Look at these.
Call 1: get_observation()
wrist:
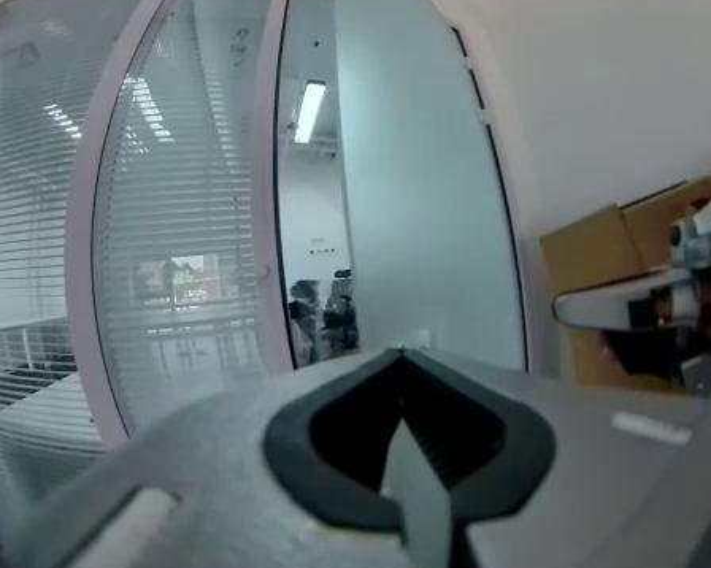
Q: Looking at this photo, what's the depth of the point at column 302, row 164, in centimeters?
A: 374.0
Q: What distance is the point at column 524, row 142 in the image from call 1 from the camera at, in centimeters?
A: 82.6
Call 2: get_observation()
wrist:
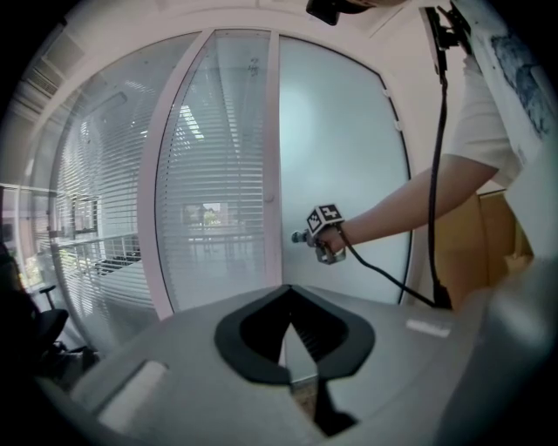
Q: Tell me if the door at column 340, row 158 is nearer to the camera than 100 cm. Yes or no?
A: Yes.
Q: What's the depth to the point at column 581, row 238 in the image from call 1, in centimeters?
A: 55.5
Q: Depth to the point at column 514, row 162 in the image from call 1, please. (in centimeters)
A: 78.9
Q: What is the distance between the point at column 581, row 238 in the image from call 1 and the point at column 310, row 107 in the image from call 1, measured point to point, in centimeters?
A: 268.7
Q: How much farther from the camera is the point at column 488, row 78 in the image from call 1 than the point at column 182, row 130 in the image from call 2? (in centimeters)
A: 40.6
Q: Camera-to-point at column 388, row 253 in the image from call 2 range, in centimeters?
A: 58.4
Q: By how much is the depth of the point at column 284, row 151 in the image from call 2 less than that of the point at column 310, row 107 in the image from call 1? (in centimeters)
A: 167.8
